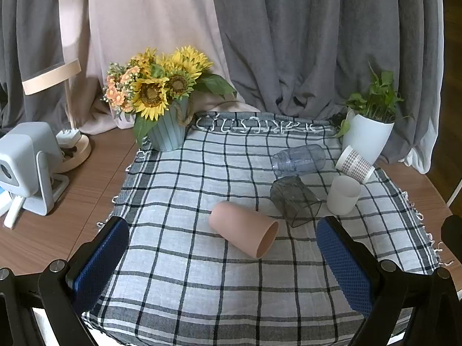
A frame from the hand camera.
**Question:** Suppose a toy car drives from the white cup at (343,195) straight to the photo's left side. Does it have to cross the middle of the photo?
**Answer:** yes

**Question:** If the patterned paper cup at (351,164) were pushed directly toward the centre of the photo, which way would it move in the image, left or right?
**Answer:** left

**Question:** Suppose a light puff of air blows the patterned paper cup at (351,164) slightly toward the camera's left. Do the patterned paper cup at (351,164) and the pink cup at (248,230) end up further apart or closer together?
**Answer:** closer together

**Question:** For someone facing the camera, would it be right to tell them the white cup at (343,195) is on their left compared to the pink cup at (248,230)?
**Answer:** yes

